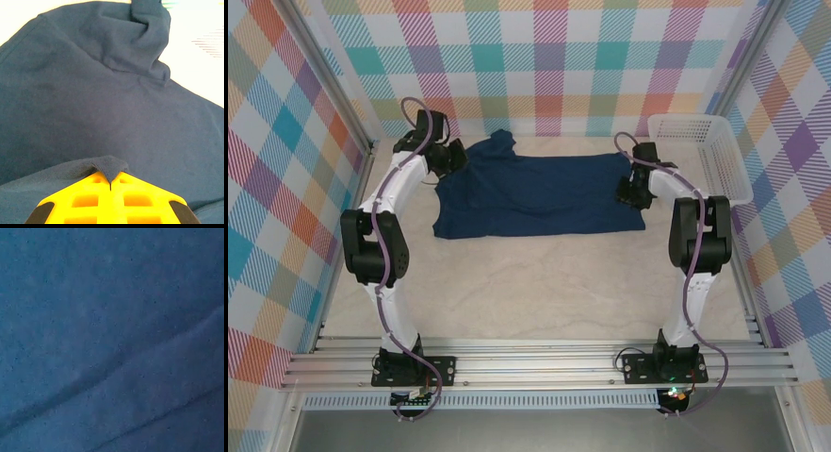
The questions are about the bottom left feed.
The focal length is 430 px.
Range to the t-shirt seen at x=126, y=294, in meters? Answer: 0.123 m
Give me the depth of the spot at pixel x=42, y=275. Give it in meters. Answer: 0.134 m
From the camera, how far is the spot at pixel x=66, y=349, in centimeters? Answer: 13.1 cm
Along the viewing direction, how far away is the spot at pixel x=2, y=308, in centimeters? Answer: 14.0 cm
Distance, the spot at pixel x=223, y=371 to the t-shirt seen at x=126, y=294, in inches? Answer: 1.4 in
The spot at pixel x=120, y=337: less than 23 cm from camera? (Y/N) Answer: Y
